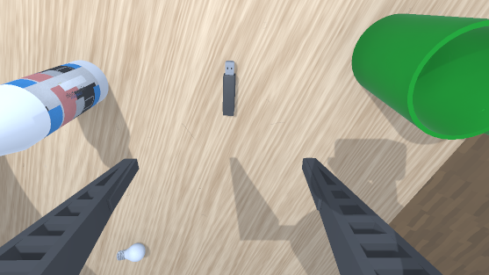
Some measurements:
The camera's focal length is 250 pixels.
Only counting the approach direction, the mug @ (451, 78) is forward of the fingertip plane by 9.0 centimetres.
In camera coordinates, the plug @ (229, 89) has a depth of 23.6 centimetres.
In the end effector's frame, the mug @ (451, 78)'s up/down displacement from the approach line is 1.7 centimetres up.
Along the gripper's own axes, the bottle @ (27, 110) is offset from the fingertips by 12.7 centimetres left, 0.9 centimetres up and 4.6 centimetres forward.
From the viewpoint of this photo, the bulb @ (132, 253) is 32.2 centimetres away.
